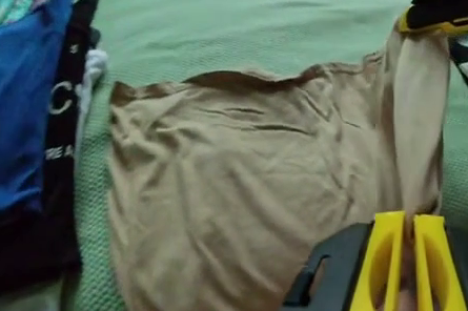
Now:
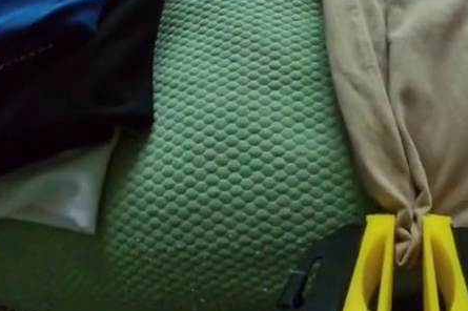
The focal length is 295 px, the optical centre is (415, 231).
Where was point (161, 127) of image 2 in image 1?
[87, 267]
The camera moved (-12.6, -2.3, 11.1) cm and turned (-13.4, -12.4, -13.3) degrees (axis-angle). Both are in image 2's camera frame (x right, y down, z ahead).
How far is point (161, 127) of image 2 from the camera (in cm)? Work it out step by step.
In image 1: (87, 267)
Lens distortion: too large to triangulate
Depth: about 13.0 cm
